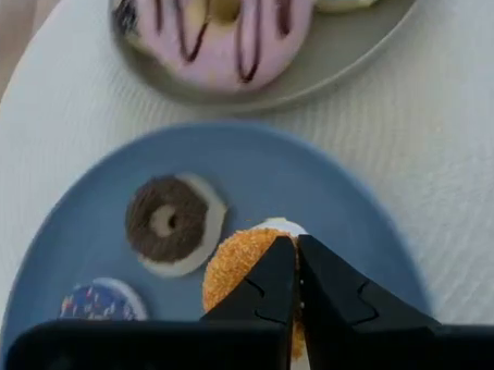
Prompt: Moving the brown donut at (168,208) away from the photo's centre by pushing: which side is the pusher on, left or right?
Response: right

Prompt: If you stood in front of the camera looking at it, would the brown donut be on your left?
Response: no

